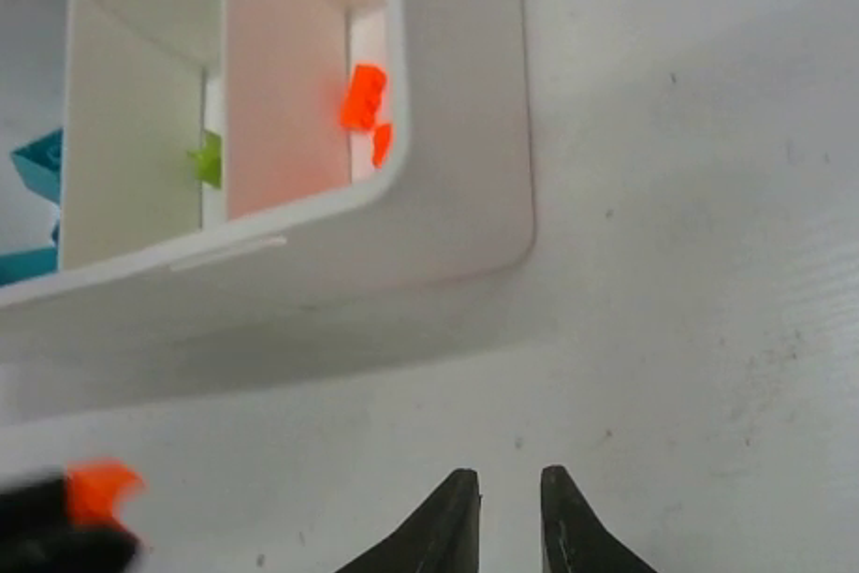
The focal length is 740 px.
Q1. Am I, at my fingertips, closer than 10 cm to the stray green brick at <208, 158>?
A1. No

